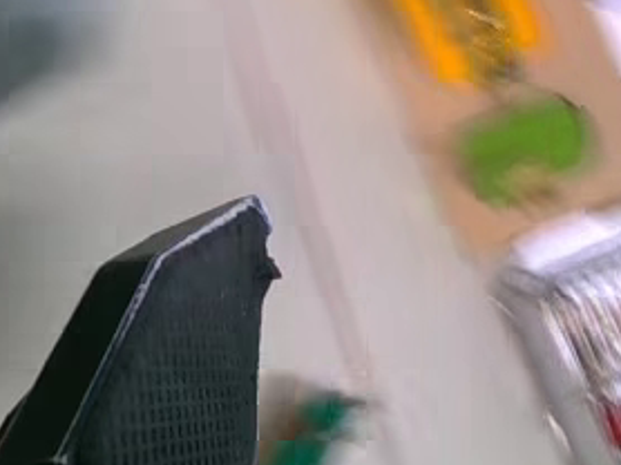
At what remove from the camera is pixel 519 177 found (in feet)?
1.537

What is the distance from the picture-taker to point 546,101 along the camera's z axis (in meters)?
0.452

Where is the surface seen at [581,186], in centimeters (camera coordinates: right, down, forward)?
(14.9, -2.4, 46.6)

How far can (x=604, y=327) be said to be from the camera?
0.498m

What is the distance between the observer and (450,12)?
454 mm

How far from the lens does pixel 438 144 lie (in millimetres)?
469

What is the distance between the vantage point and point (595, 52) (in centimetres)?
44.6

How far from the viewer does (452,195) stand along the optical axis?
18.96 inches

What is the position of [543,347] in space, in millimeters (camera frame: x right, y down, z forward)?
(135, 66, 503)

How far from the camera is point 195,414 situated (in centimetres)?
8.5

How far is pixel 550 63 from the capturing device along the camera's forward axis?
447 millimetres

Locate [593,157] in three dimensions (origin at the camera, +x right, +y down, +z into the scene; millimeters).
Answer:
(154, -40, 460)
